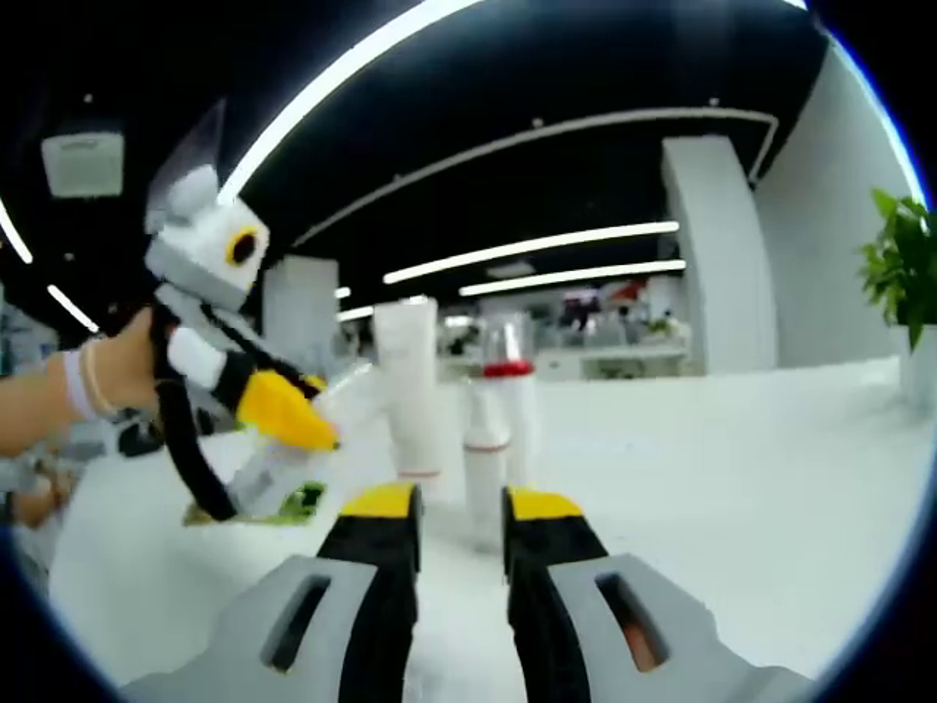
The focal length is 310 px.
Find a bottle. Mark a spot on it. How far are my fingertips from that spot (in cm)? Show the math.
Where the fingertips would meet: pixel (489, 478), depth ≈ 12.8 cm
Bottle: pixel (486, 443), depth ≈ 18.3 cm
Ahead = object depth - fingertip depth = 18.3 - 12.8 = 5.5 cm
Right of the fingertips ≈ 0.3 cm
Down from the fingertips ≈ 0.0 cm
Distance = √(ahead² + right² + down²) = √(5.5² + 0.3² + 0.0²) = 5.5 cm
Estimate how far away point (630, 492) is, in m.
0.241
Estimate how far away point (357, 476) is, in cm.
34.4
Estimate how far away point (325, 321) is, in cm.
432.2
